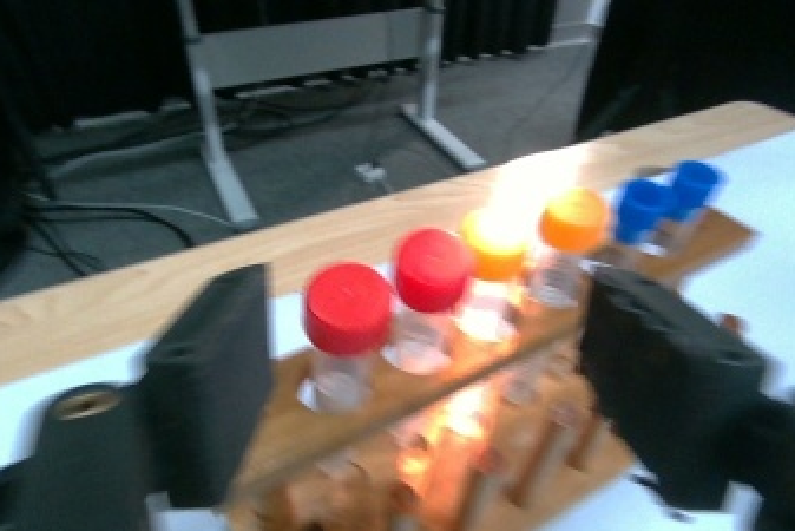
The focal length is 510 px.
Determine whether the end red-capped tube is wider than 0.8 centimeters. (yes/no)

yes

